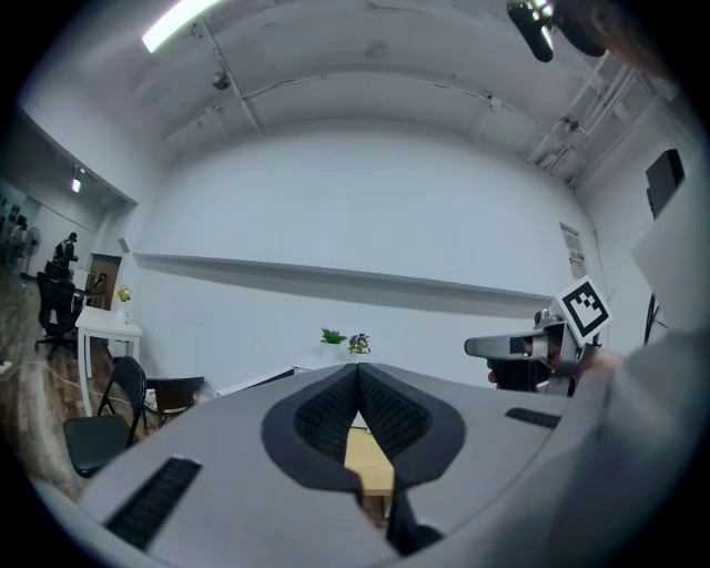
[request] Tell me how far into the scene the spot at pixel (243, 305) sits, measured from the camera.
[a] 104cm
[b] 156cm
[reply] [a]
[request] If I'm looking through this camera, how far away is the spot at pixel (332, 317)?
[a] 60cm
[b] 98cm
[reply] [b]
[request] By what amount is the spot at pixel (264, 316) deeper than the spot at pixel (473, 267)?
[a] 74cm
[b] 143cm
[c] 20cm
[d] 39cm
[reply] [c]
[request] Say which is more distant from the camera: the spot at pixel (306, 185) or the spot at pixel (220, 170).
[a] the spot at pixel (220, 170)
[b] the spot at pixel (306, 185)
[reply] [a]
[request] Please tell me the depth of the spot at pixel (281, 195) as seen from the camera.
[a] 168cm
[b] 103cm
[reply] [b]
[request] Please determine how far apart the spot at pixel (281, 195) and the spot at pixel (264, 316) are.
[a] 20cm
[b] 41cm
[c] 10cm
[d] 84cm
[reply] [d]
